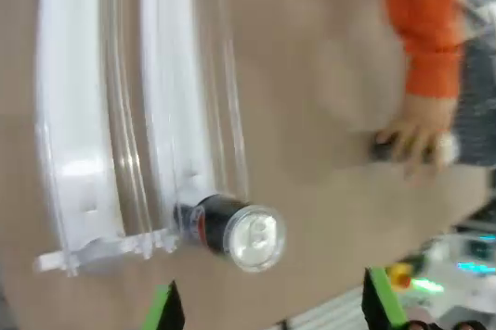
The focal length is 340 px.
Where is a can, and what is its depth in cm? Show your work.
Position in the image: (245, 233)
Edge pixels: (217, 253), (245, 202)
Apparent span = √((245 - 217)² + (253 - 202)²) = 58 px
True span ≈ 4.9 cm
Depth = focal length · true span / apparent span = 340 · 4.9 / 58 = 28.7 cm
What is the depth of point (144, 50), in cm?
34.2
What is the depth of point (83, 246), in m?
0.317
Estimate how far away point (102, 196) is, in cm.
32.9
